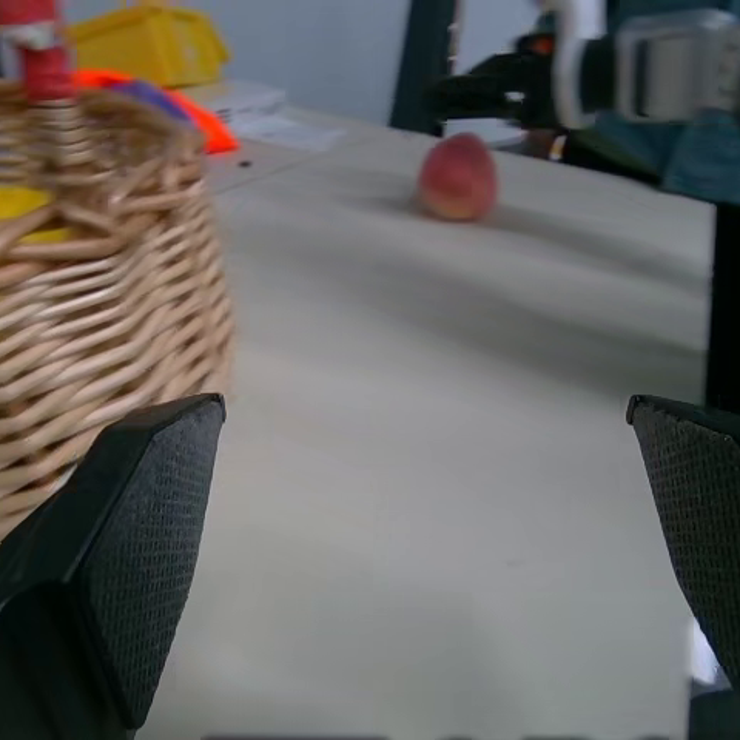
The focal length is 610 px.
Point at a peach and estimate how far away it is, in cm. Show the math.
Pixel: (458, 178)
Edge pixels: (457, 134), (457, 221)
Apparent span = 221 - 134 = 87 px
Real span ≈ 7.0 cm
Depth = focal length · real span / apparent span = 610 · 7.0 / 87 = 49.1 cm
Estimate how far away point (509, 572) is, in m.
0.20
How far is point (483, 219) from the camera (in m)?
0.51
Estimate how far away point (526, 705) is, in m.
0.16
